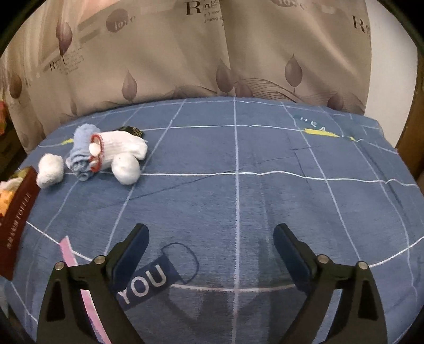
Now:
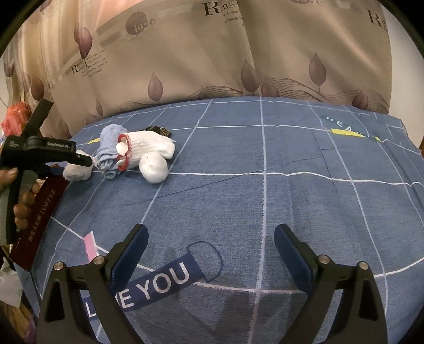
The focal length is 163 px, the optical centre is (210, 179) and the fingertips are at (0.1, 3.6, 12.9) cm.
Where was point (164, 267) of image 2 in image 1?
[141, 270]
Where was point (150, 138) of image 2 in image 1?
[122, 139]
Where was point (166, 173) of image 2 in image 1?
[139, 175]
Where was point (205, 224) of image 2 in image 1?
[179, 225]
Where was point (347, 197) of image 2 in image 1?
[321, 195]
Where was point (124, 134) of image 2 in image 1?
[97, 134]
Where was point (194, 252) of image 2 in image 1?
[169, 254]
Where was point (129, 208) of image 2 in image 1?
[102, 211]
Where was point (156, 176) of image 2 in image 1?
[128, 177]
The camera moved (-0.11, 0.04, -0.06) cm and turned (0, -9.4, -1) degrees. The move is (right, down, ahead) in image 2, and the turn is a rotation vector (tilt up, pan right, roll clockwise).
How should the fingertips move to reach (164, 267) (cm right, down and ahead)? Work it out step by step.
Same point in image 1: (141, 270)
Lens distortion: too large to triangulate
Depth by eye ≈ 12.4 cm
Right of the camera ≈ -4.0 cm
Down from the camera ≈ 7.7 cm
Offset = (right, down, depth) - fingertips = (-4.0, 7.7, 12.4) - (0.1, 3.6, 12.9) = (-4.1, 4.1, -0.5) cm
Between the fingers? no
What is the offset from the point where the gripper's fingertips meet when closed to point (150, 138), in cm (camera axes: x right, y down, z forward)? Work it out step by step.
Same point in image 1: (122, 139)
Lens distortion: too large to triangulate
Depth by eye ≈ 21.1 cm
Right of the camera ≈ -8.4 cm
Down from the camera ≈ -5.7 cm
Offset = (right, down, depth) - fingertips = (-8.4, -5.7, 21.1) - (0.1, 3.6, 12.9) = (-8.5, -9.3, 8.2) cm
Between the fingers? no
